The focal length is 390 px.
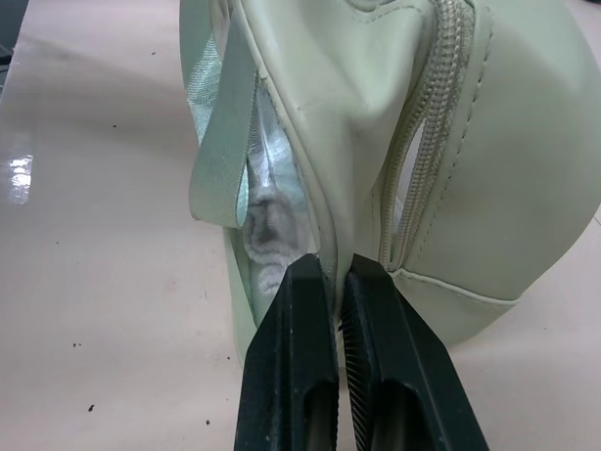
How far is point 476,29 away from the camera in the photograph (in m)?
0.079

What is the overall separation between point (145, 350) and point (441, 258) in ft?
0.465

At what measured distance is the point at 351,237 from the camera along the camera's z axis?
82mm

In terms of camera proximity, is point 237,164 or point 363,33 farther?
point 237,164

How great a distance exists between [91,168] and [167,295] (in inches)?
4.31

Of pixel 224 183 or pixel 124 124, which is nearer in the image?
pixel 224 183

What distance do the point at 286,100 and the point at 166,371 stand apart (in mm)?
150

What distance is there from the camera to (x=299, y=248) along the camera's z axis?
0.168 m

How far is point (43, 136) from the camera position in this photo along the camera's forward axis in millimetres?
259

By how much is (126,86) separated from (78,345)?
211mm

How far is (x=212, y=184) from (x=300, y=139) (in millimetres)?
81

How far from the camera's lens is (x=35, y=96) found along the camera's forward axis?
0.283m

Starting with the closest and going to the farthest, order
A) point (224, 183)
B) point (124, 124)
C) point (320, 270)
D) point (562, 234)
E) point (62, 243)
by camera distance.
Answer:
point (320, 270) → point (562, 234) → point (224, 183) → point (62, 243) → point (124, 124)

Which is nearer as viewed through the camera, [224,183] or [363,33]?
[363,33]

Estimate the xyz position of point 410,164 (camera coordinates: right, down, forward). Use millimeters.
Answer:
(28, -15, 99)

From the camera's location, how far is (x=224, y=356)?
18.5 centimetres

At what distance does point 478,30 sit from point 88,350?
194 mm

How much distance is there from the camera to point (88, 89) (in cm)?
29.5

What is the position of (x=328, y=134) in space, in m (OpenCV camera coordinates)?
(0.005, -0.018, 0.075)

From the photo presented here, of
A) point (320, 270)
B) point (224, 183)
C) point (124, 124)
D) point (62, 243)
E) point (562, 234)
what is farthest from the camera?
point (124, 124)

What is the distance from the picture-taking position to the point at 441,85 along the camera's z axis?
84 mm

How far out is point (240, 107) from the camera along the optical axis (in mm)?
111

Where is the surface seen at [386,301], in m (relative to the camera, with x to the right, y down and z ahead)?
(0.016, 0.014, 0.072)
